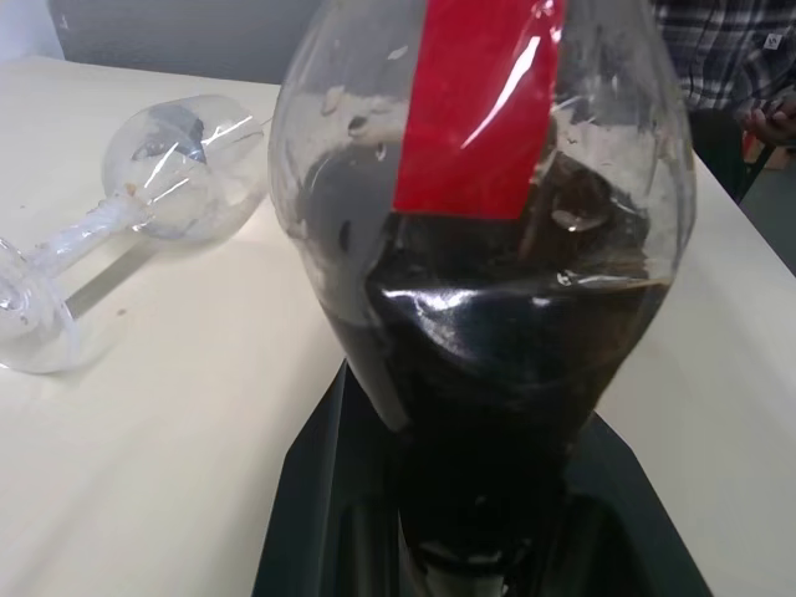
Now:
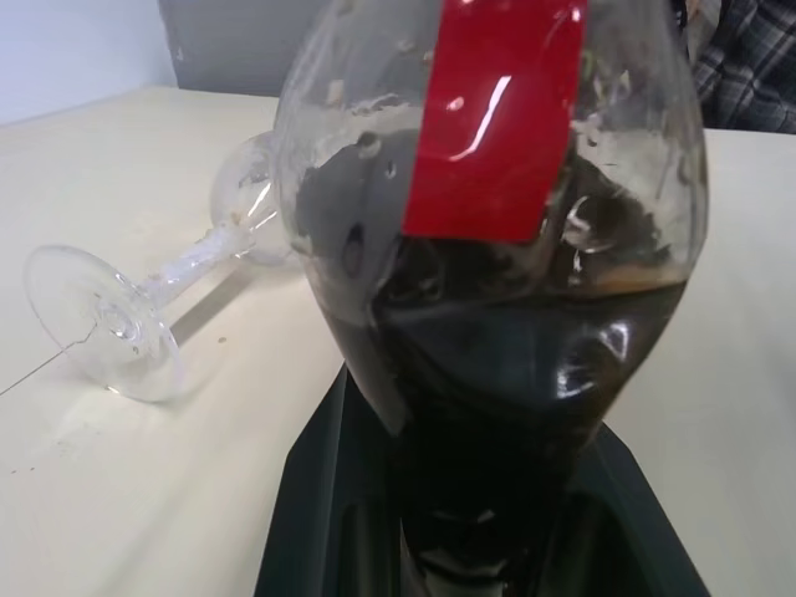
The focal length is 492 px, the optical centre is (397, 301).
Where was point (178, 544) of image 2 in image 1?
[77, 505]
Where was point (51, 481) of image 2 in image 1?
out of view
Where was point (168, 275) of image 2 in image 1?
[57, 244]
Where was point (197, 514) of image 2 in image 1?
[97, 476]
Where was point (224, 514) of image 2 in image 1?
[126, 474]
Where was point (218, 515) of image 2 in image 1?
[119, 476]
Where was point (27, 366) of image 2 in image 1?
out of view
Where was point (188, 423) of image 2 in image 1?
[85, 393]
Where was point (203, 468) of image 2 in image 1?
[102, 434]
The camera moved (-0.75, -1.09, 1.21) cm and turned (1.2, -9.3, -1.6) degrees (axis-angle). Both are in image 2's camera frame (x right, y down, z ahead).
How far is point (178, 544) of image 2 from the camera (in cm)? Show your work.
Match in image 1: (77, 505)
Lens distortion: small
Corrected for the turn = (77, 505) rotated by (-1.2, 9.3, 1.6) degrees = (173, 492)
Parallax in y = 492 - 544 = -52 px
Pixels from centre = 492 - 301 = 191 px
Depth = (focal length * move down - pixels from centre * move ahead) / parallax = (492 * (-1.09) - 191 * 1.21) / (-52) = (-536.28 - 231.11) / (-52) = -767.39 / (-52) = 14.8 cm
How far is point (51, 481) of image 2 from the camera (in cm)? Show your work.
Match in image 1: out of view, so can't triangulate
Depth by eye ~ 16.6 cm
